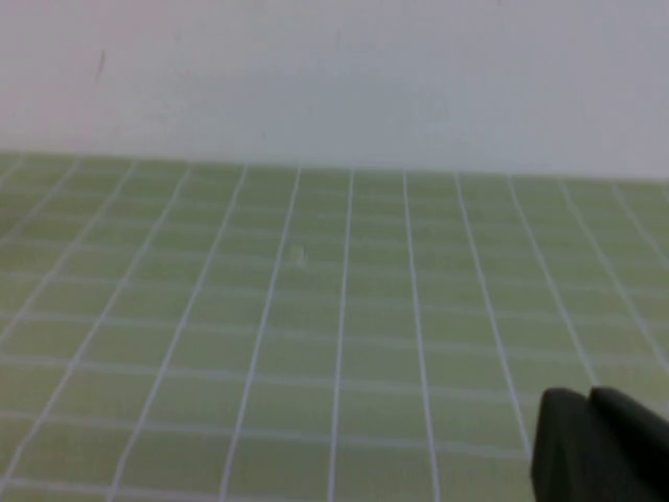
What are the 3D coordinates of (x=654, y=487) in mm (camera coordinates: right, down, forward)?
(44, 31, 88)

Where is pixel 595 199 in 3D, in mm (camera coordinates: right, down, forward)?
(244, -61, 594)

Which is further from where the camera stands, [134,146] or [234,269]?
[134,146]

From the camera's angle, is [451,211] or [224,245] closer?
[224,245]

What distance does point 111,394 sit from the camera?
35.1 centimetres

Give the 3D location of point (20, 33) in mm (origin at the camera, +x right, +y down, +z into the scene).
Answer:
(-269, -199, 551)

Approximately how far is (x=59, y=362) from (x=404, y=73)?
0.375 m

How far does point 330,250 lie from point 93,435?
0.227 metres

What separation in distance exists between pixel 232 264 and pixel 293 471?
0.191 meters

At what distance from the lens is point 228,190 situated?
0.564 meters

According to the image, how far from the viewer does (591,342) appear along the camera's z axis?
416 mm

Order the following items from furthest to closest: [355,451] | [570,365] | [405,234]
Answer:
[405,234], [570,365], [355,451]

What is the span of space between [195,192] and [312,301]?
0.184m

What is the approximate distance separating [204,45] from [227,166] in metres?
0.110

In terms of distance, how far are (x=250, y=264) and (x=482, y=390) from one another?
7.55 inches

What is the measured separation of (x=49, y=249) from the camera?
0.466 meters

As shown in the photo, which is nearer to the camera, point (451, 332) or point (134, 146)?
point (451, 332)

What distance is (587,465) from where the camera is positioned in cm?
8.9

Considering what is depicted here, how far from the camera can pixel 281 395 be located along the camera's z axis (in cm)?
35.8

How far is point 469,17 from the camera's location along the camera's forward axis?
543mm

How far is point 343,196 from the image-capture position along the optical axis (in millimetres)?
569

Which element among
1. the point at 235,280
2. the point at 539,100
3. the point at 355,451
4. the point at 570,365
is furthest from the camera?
the point at 539,100

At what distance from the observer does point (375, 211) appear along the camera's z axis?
1.801 feet
